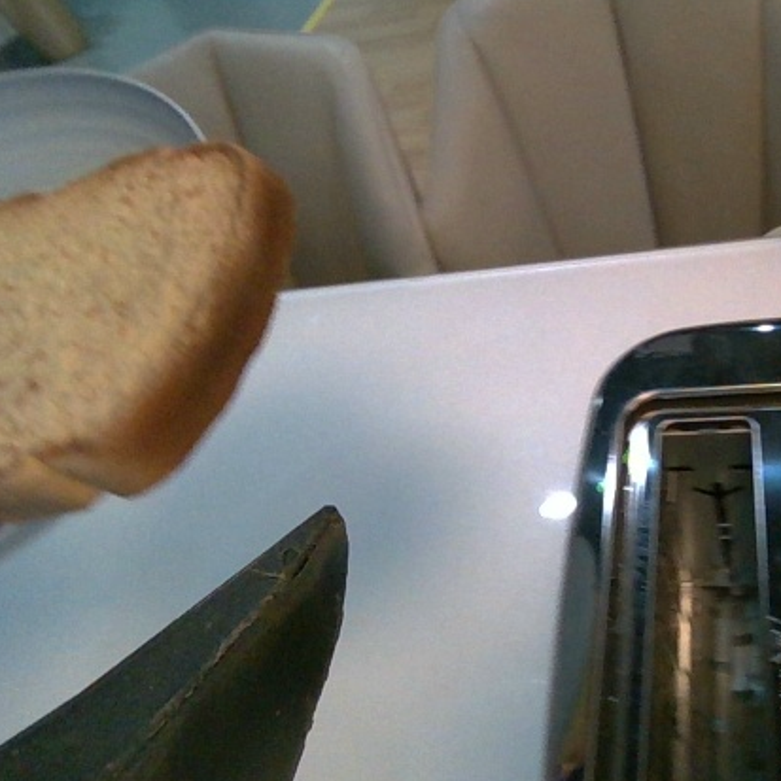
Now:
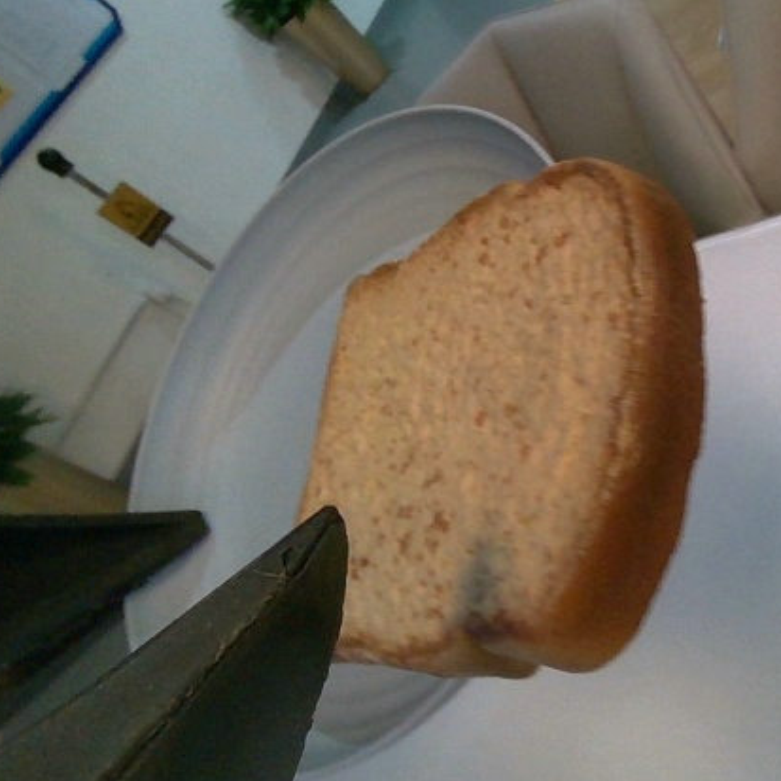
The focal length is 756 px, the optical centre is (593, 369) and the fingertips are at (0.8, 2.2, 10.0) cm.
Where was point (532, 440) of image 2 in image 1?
[130, 325]
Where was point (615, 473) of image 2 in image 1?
[188, 343]
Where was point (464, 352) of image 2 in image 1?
[88, 266]
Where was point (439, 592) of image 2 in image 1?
[17, 434]
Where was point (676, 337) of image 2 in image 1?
[259, 269]
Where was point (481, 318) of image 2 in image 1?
[111, 242]
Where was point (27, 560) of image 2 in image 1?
out of view
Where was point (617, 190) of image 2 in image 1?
[242, 167]
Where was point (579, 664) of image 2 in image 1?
[131, 482]
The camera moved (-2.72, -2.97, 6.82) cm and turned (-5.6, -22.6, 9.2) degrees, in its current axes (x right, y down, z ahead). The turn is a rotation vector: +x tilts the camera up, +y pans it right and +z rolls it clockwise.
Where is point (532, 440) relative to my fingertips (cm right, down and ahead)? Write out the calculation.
Same point in image 1: (130, 325)
Lens distortion: small
Without the rotation = (130, 325) rotated by (5.6, 22.6, -9.2) degrees = (466, 304)
Parallax in y = 304 - 440 = -136 px
Pixels from centre = 304 - 369 = -65 px
Depth = (focal length · move down - pixels from centre · move ahead) / parallax = (756 · (-2.97) - (-65) · 6.82) / (-136) = (-2245.32 - (-443.3)) / (-136) = -1802.02 / (-136) = 13.3 cm
Right of the camera = (x - centre x) · depth / focal length = (532 - 593) · 13.3 / 756 = -1.1 cm
Down from the camera = (y - centre y) · depth / focal length = (440 - 369) · 13.3 / 756 = 1.2 cm
Offset = (right, down, depth) - fingertips = (-1.1, 1.2, 13.3) - (0.8, 2.2, 10.0) = (-1.9, -1.0, 3.3) cm
If I closed now, would that point be between the fingertips? no
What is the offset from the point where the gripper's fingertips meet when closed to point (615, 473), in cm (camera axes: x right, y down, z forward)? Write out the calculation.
Same point in image 1: (188, 343)
Lens distortion: small
Without the rotation = (188, 343) rotated by (5.6, 22.6, -9.2) degrees = (513, 311)
Parallax in y = 311 - 473 = -162 px
Pixels from centre = 311 - 369 = -58 px
Depth = (focal length · move down - pixels from centre · move ahead) / parallax = (756 · (-2.97) - (-58) · 6.82) / (-162) = (-2245.32 - (-395.56)) / (-162) = -1849.76 / (-162) = 11.4 cm
Right of the camera = (x - centre x) · depth / focal length = (615 - 593) · 11.4 / 756 = 0.3 cm
Down from the camera = (y - centre y) · depth / focal length = (473 - 369) · 11.4 / 756 = 1.6 cm
Offset = (right, down, depth) - fingertips = (0.3, 1.6, 11.4) - (0.8, 2.2, 10.0) = (-0.5, -0.6, 1.4) cm
If I closed now, would that point be between the fingertips? no
